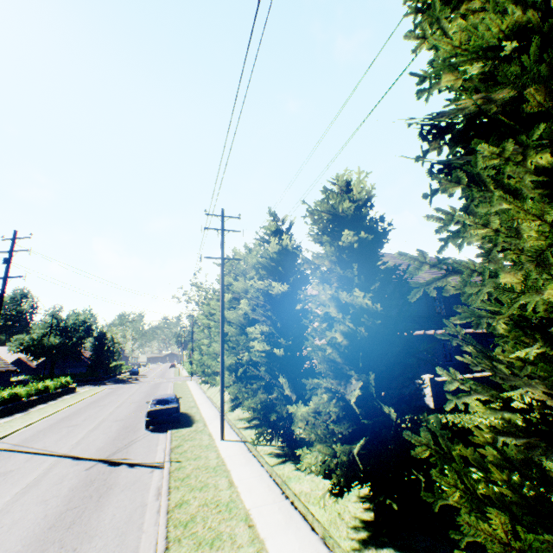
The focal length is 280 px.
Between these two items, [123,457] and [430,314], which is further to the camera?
[430,314]

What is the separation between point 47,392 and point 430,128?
40.6 metres

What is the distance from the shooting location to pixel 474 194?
3352 millimetres

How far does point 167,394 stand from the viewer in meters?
17.6

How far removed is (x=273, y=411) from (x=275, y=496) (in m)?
3.02

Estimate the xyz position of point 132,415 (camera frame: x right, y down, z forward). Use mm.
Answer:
(-10447, 10070, 20078)

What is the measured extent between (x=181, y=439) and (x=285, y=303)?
27.3 feet

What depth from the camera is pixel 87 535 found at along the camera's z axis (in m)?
6.56

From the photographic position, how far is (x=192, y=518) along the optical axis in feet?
22.4

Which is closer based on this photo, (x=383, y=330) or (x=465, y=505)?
(x=465, y=505)

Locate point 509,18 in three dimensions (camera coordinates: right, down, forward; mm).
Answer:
(2421, -2682, 2875)

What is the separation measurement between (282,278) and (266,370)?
4113 mm

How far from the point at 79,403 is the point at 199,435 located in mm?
20981

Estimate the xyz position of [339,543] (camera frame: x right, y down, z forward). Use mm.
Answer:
(1327, 5645, 5855)

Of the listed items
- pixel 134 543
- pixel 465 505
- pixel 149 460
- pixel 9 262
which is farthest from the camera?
pixel 9 262

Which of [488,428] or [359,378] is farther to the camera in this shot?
[359,378]

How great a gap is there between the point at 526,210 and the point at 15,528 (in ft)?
39.3

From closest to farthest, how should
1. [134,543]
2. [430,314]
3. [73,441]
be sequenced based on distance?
[134,543] < [73,441] < [430,314]

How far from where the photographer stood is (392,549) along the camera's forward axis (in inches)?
221

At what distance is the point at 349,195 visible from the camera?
7891 mm

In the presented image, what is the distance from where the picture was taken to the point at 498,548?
6.57ft

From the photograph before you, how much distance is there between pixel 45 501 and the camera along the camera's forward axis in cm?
823

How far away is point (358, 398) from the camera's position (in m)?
6.71
